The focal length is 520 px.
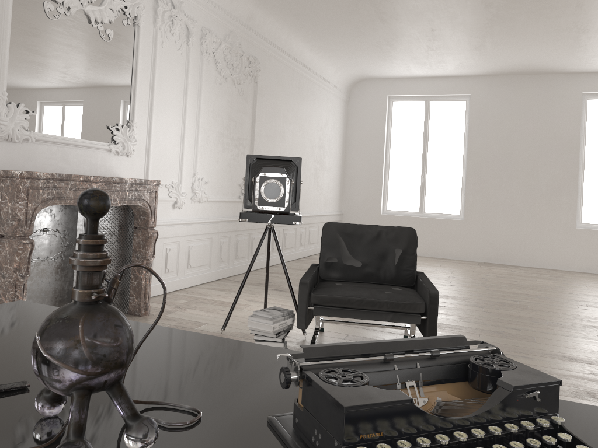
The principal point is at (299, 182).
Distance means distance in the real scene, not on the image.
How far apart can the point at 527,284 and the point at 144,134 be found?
6023 millimetres

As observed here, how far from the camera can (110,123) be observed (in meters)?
4.81

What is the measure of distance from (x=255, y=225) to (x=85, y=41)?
3.85 m

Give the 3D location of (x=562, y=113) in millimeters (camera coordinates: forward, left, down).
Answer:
(10056, -5125, -1351)

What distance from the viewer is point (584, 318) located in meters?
5.67

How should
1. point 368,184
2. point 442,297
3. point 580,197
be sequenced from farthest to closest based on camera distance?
point 368,184 > point 580,197 > point 442,297

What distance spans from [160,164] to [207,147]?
0.93 meters

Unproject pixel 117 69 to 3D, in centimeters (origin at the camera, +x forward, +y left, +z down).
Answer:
(486, 171, -107)

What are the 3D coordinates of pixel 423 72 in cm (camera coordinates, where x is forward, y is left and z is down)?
(1059, -256, -227)

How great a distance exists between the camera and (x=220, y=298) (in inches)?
220

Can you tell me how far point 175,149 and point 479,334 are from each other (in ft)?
12.0

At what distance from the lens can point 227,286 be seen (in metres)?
6.35

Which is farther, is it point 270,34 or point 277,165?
point 270,34

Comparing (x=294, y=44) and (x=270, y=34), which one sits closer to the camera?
(x=270, y=34)

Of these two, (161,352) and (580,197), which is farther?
(580,197)

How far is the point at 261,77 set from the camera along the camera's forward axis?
7.65m

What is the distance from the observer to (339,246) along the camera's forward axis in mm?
4356

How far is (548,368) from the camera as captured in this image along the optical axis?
386 cm

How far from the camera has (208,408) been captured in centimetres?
75

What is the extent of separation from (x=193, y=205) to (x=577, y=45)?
659 centimetres

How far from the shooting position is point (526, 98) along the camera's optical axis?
10.3 metres

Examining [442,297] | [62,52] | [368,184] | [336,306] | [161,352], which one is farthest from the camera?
[368,184]

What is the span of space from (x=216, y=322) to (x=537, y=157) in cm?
799
